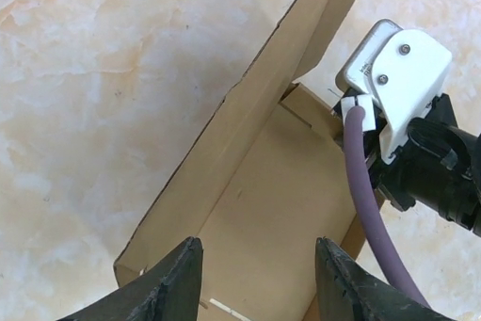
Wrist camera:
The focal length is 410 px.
Question for the scene: gripper goes 70 millimetres ahead in its facing direction — is the plain brown corrugated-cardboard paper box at (255, 196) still beyond it?
1) No 2) Yes
2)
